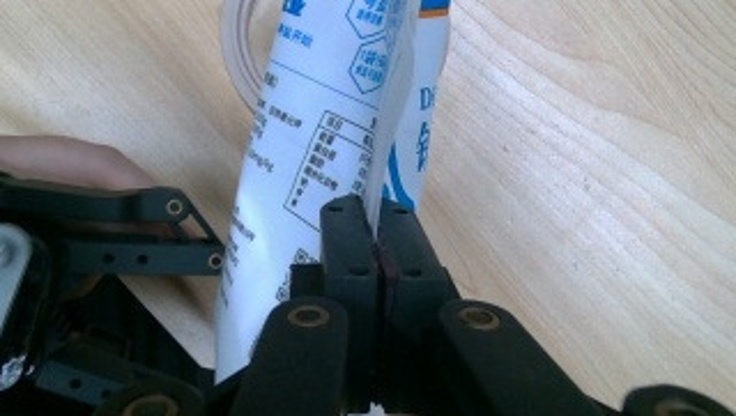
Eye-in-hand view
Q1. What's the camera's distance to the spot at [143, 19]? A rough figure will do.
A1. 259 millimeters

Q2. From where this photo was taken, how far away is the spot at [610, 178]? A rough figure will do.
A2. 275 millimeters

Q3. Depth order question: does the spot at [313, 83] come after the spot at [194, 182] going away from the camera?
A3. No

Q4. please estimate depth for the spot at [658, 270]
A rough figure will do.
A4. 276 millimeters

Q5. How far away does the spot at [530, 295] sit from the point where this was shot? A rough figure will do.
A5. 271 millimeters

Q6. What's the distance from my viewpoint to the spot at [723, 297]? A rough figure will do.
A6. 279 millimeters

